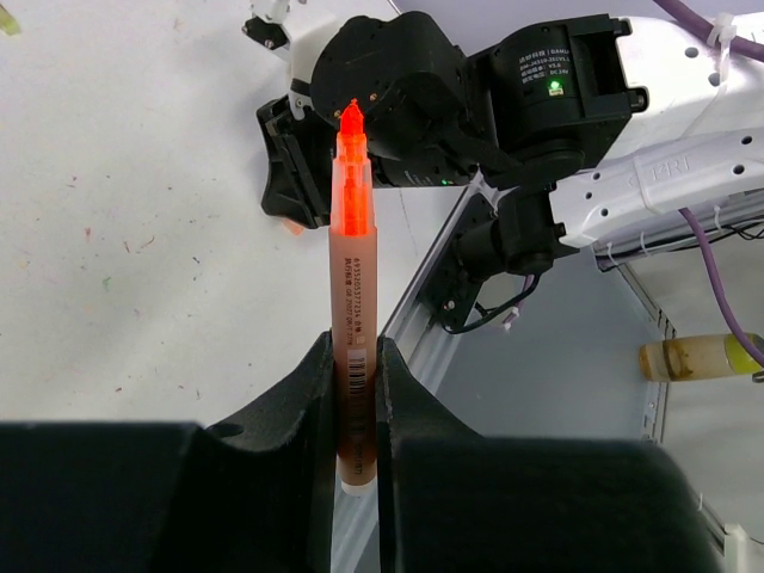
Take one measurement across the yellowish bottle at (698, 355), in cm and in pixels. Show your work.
Real size ≈ 6.9 cm
Edge pixels: (697, 337), (701, 379)
Apparent size = √((701 − 697)² + (379 − 337)²) = 42 px
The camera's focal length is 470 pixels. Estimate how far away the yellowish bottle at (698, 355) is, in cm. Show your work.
Distance = focal length × real size / apparent size = 470 × 6.9 / 42 = 77.2 cm
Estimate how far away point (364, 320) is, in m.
0.110
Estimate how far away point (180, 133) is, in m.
0.402
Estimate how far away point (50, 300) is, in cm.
31.8
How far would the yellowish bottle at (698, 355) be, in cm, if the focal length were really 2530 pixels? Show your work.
Distance = focal length × real size / apparent size = 2530 × 6.9 / 42 = 415.6 cm
